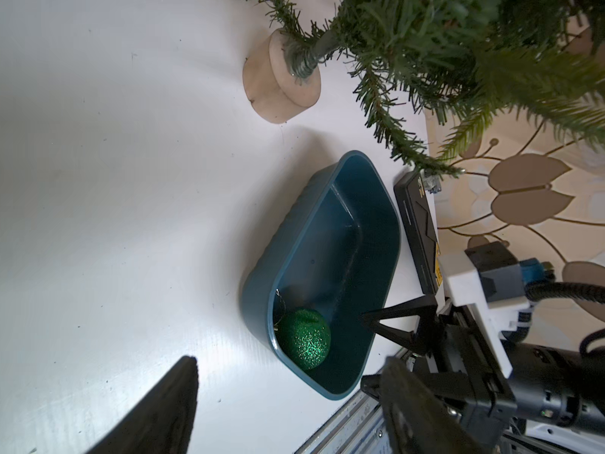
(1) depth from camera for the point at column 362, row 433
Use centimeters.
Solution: 37.8 centimeters
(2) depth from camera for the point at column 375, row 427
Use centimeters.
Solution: 40.0 centimeters
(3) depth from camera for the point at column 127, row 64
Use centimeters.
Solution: 19.7 centimeters
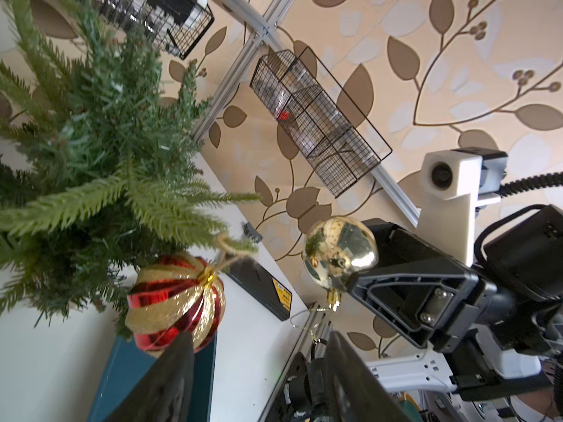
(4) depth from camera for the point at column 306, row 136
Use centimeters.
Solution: 61.5 centimeters
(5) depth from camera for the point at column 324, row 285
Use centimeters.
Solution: 18.4 centimeters
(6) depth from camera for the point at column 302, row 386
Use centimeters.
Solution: 52.3 centimeters
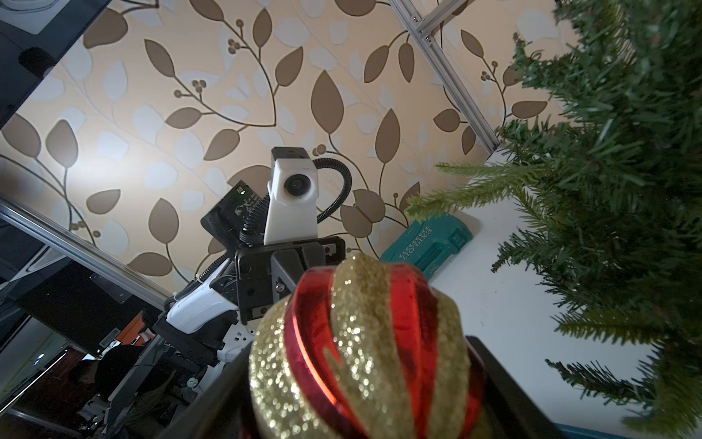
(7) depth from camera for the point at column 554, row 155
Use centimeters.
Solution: 16.4 centimeters
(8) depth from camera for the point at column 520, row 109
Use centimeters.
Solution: 67.5 centimeters
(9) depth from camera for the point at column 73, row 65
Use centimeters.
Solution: 57.4 centimeters
